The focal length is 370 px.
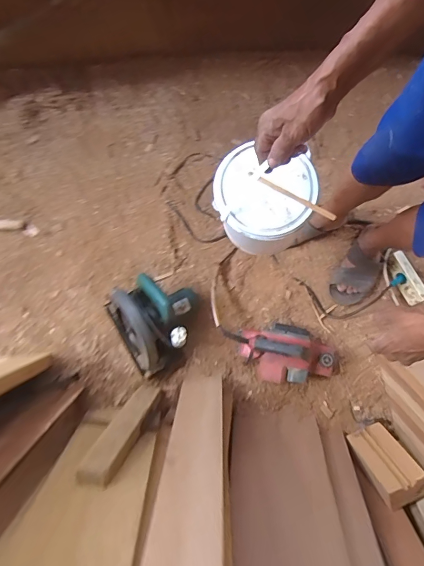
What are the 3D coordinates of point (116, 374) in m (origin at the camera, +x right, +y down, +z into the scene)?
(-0.268, 0.246, 1.121)

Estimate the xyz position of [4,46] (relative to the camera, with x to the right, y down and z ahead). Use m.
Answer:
(-0.600, -0.683, 1.007)

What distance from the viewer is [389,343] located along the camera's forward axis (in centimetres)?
60.0

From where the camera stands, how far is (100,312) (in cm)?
114.1

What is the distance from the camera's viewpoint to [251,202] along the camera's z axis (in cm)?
61.8

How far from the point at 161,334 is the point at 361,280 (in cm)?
60.0

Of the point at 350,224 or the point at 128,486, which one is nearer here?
the point at 128,486

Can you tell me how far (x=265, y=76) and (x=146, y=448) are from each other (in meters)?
1.18

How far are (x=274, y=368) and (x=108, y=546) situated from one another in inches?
21.20

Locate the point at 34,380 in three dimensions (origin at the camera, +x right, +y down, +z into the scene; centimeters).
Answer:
(-46.0, 24.3, 104.4)

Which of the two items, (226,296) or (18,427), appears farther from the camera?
(226,296)

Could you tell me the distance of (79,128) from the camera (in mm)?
1257

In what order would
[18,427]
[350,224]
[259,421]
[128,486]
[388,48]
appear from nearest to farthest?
[388,48] < [128,486] < [18,427] < [259,421] < [350,224]

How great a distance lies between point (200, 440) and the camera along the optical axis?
0.84m

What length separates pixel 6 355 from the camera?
1118 millimetres

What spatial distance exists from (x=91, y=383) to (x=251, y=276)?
1.782 feet

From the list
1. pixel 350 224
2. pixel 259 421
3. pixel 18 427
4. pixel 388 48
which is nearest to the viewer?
pixel 388 48

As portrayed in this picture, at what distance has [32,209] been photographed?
1202mm

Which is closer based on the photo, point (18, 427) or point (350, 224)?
point (18, 427)

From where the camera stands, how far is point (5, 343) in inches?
44.49

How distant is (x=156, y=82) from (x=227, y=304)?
81.1 cm

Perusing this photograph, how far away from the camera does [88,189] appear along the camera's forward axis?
4.029 feet

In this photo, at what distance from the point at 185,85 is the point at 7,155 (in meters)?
0.64
